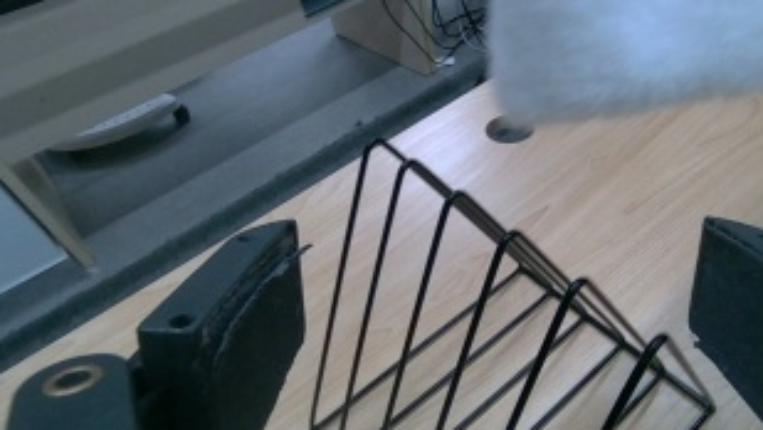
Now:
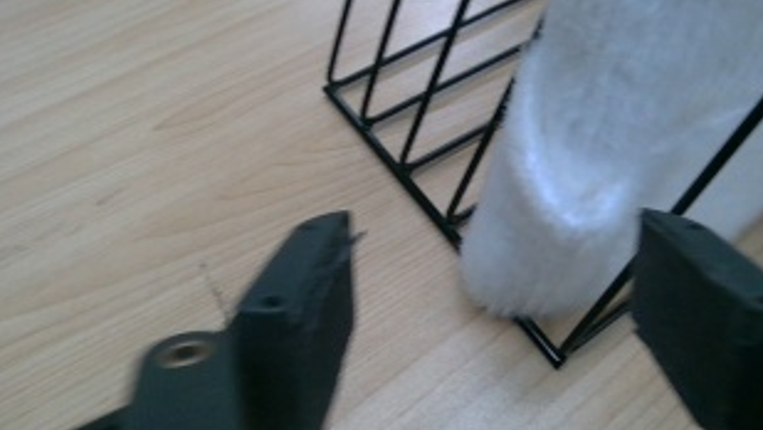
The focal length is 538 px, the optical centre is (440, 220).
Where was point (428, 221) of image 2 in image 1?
out of view
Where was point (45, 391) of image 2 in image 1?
out of view
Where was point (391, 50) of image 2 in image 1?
[358, 383]
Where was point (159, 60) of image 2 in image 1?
hidden
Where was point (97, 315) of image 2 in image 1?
out of view
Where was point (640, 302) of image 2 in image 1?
on the gripper
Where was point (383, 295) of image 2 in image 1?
out of view
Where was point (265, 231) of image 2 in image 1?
out of view
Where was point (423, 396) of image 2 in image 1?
out of view
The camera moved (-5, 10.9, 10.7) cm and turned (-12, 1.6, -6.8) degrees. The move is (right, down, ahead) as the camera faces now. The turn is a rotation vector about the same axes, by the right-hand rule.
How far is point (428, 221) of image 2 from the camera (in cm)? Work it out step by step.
In image 1: out of view, so can't triangulate
Estimated depth ≈ 20.9 cm
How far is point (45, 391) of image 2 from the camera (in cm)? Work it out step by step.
In image 1: out of view, so can't triangulate
Estimated depth ≈ 17.8 cm
